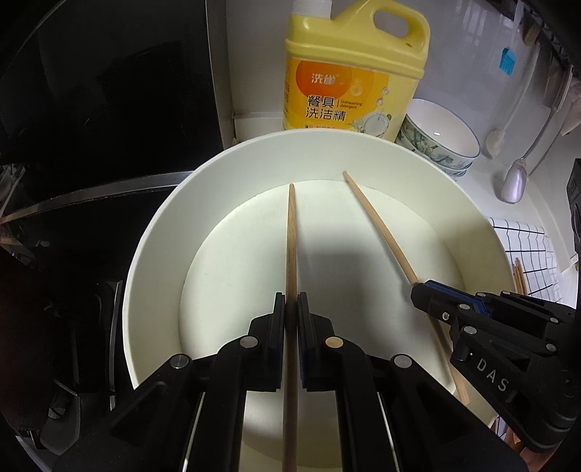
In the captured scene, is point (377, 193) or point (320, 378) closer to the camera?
point (320, 378)

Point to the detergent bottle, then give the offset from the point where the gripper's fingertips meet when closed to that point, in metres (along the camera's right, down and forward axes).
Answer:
(353,69), offset (0.054, -0.184, 0.012)

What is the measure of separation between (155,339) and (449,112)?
0.409m

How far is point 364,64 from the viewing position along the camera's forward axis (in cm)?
13.7

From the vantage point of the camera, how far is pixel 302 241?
0.187m

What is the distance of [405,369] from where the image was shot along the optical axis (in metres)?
0.061

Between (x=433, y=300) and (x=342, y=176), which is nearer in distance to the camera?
(x=433, y=300)

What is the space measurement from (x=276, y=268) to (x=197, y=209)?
0.077m

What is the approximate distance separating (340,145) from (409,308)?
0.158 metres

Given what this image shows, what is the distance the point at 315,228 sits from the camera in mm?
194

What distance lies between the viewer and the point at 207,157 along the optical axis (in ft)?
0.758

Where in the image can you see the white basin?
(471,232)

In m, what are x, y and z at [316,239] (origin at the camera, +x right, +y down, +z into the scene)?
(0.022, -0.003, 0.189)

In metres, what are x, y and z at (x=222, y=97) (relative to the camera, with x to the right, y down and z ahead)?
(-0.074, -0.157, 0.195)

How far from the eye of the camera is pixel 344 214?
20.4 cm

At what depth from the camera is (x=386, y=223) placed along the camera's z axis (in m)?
0.205

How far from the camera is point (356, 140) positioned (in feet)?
0.615

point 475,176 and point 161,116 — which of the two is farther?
point 475,176

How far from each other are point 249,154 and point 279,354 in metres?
0.152
